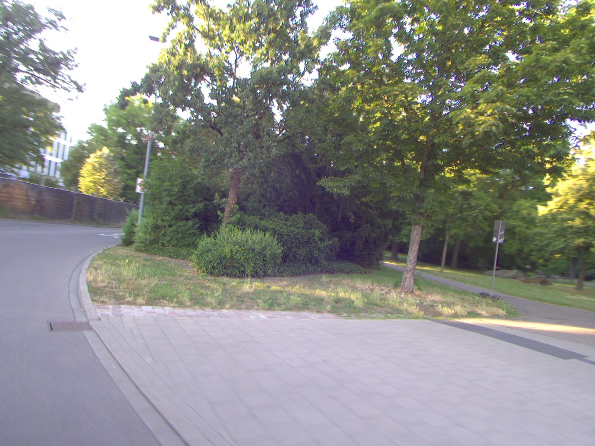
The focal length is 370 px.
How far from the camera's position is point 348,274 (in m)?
16.0

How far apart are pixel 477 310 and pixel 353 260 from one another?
961cm

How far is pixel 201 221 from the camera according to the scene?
1471 centimetres

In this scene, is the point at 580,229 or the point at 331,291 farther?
the point at 580,229

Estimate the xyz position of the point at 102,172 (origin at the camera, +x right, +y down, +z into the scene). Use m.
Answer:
(-18.23, -4.56, 33.38)

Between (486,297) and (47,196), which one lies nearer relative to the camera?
(486,297)

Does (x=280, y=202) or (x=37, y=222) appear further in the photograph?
(x=37, y=222)

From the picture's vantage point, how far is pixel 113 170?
34.6m

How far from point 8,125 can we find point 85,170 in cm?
1362

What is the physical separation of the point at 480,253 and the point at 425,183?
34.4 metres

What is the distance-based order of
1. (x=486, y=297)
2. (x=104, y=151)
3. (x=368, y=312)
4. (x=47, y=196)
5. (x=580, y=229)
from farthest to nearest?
(x=104, y=151) > (x=580, y=229) > (x=47, y=196) > (x=486, y=297) > (x=368, y=312)

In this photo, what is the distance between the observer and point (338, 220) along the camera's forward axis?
17.8m

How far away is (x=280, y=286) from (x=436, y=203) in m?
5.51

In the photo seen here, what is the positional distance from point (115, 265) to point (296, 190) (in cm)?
954

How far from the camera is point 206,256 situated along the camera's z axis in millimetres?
10513

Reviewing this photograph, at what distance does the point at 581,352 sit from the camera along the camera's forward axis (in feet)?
23.6

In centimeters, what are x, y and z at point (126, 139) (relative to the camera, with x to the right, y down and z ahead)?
(-2357, -1098, 4946)

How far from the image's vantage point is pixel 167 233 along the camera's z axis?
13.5 metres

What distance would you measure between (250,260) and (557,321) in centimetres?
898

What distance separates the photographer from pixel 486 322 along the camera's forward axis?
9.42 metres

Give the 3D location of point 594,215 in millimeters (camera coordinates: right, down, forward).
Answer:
(21867, -484, 28447)

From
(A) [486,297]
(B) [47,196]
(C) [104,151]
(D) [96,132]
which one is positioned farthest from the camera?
(D) [96,132]

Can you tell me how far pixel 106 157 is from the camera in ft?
112
